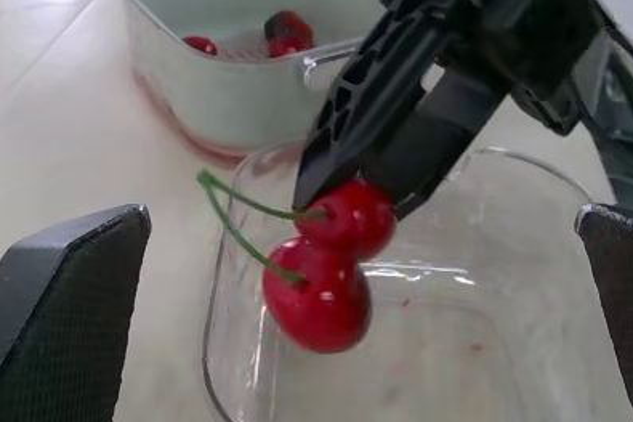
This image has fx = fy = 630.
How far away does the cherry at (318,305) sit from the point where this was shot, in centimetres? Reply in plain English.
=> The distance from the camera to the cherry at (318,305) is 19.0cm.
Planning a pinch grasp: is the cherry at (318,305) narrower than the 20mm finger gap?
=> no
